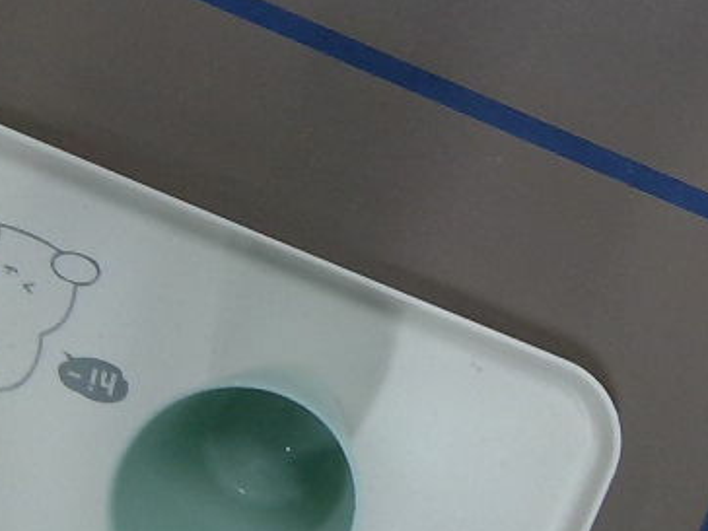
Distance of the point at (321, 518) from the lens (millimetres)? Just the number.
358
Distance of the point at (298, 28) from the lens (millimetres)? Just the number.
358
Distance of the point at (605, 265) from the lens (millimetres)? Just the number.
358
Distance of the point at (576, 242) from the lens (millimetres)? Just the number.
358
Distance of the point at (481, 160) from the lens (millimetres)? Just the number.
358
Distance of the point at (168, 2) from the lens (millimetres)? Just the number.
360
